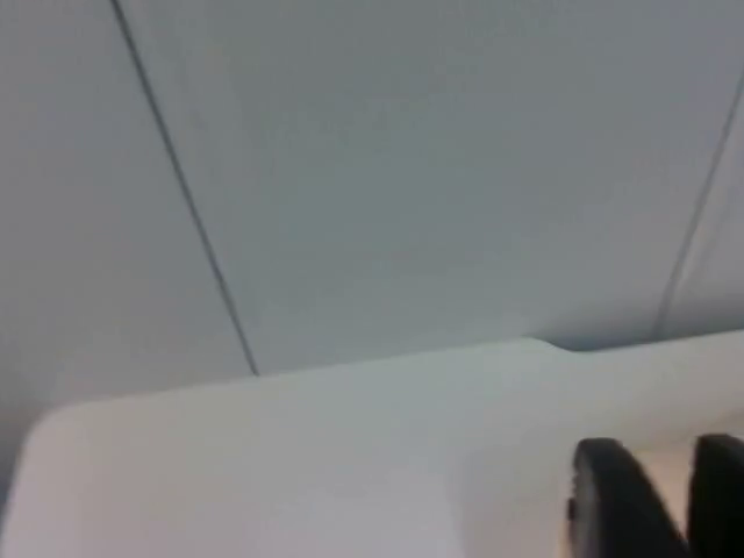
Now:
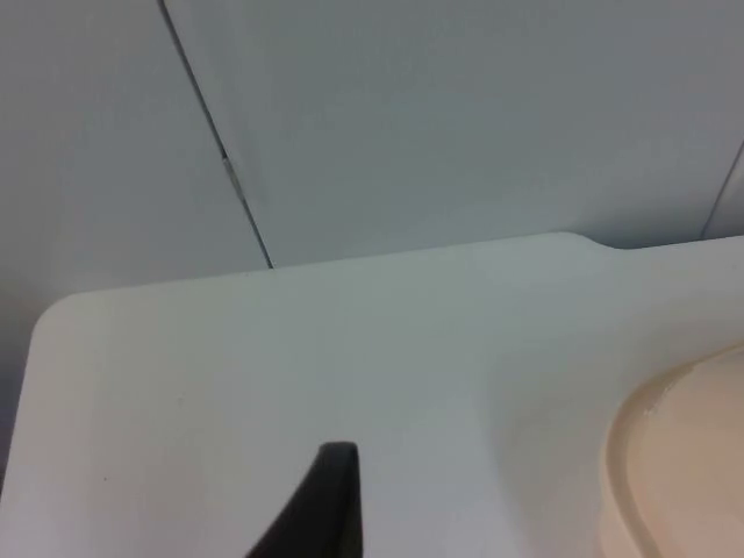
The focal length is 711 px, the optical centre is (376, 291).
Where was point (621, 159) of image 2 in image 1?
[571, 274]
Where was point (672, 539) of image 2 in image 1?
out of view
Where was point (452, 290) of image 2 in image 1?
[427, 394]
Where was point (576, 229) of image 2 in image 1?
[537, 336]
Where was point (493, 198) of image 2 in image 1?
[460, 309]
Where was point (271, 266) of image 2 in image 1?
[257, 374]
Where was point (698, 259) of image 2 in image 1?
[649, 362]
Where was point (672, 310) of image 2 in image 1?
[628, 409]
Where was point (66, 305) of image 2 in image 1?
[63, 417]
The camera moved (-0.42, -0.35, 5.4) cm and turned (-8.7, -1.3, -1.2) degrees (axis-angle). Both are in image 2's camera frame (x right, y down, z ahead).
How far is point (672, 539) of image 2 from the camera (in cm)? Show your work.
Same point in image 1: out of view, so can't triangulate
Estimated depth: about 35.9 cm
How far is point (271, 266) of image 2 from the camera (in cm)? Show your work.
Same point in image 1: (257, 374)
Lens distortion: small
Without the rotation = (257, 374) rotated by (8.7, 1.3, 1.2) degrees = (274, 263)
Parallax in x = 274 - 271 = 3 px, too small to triangulate
Estimated depth: about 64.9 cm
